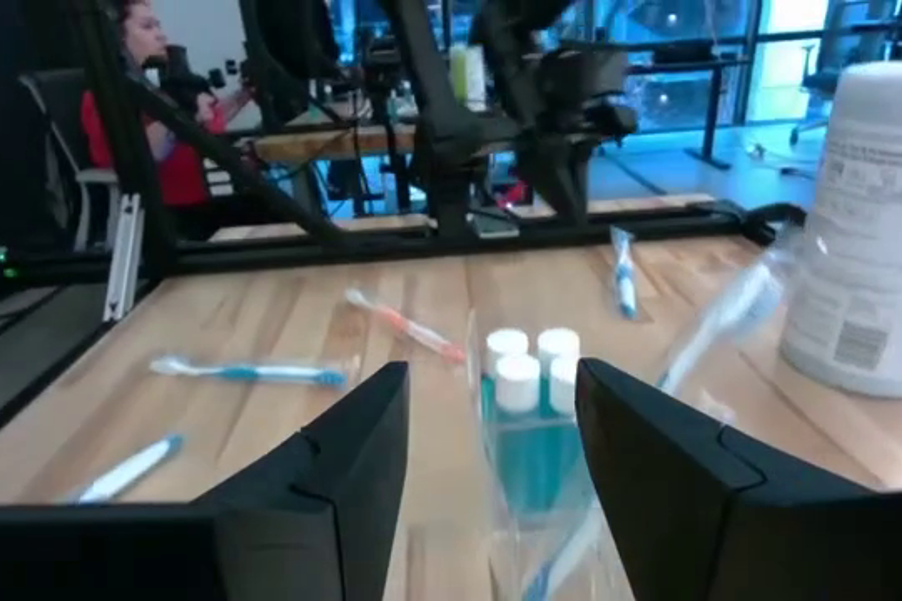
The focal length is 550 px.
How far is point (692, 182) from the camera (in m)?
3.73
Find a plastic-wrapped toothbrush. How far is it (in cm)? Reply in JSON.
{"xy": [411, 328], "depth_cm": 51.0}
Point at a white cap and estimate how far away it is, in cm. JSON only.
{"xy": [518, 366], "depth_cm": 27.4}
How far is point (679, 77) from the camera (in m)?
4.26
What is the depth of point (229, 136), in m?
1.70
